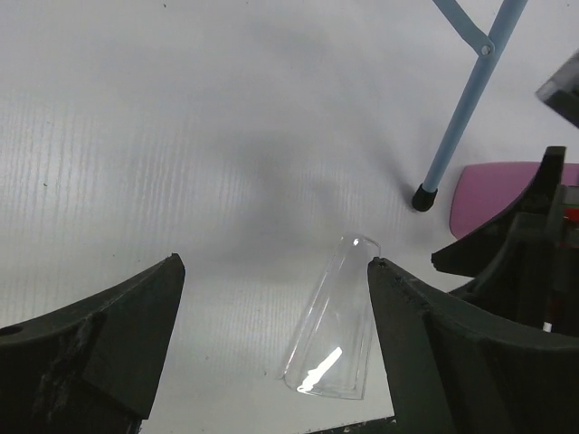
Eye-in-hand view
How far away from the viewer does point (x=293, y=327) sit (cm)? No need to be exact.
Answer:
29 centimeters, roughly.
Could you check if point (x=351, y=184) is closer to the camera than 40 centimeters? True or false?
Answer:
true
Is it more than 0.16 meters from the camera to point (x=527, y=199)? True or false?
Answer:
true
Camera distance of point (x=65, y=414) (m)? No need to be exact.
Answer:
It's about 0.07 meters away.
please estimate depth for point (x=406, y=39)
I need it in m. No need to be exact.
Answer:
Roughly 0.35 meters.
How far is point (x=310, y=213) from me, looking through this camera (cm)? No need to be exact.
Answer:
It's 30 centimeters away.
